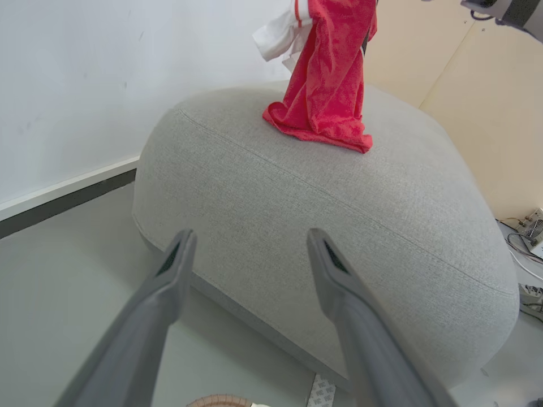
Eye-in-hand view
Prompt: How far off is the point at (486, 236) from whoever took this picture, in centimeters? Number only.
Response: 37.0

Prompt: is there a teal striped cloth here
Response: Nope

Prompt: Please verify whether the lens is less than 70 cm from the point at (418, 81).
Response: Nope

